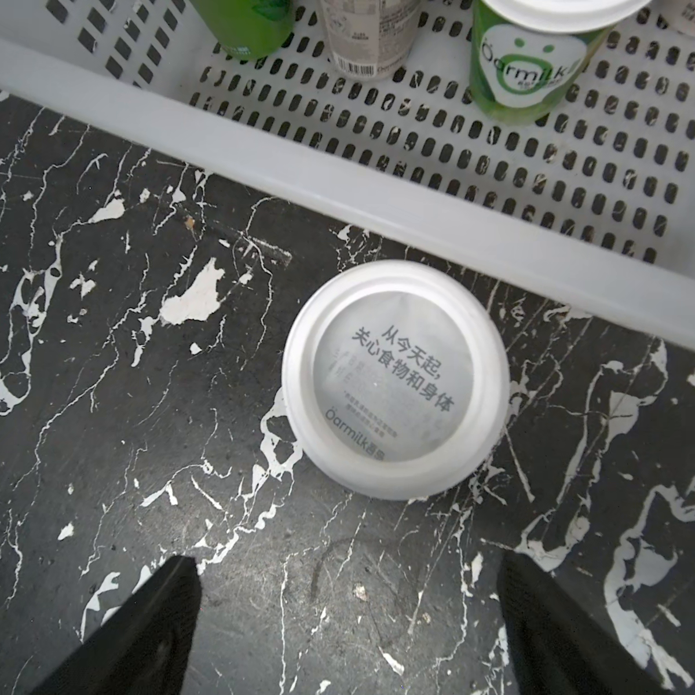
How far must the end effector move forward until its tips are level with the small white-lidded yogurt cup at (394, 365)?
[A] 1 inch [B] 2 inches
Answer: [B] 2 inches
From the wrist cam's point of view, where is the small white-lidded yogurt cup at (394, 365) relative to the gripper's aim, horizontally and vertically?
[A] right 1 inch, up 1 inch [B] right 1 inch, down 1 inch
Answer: [A] right 1 inch, up 1 inch
